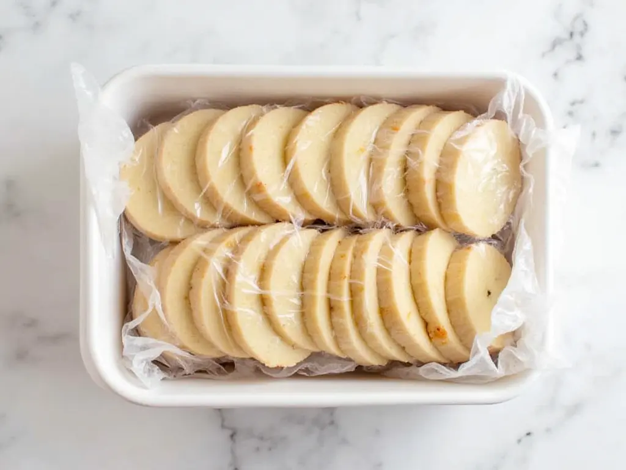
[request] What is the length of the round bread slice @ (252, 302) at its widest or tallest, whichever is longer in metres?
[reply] Roughly 0.062m at its longest.
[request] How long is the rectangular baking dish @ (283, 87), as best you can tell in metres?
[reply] Probably 0.236m.
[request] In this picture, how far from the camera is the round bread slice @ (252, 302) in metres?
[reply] 0.493m, roughly.
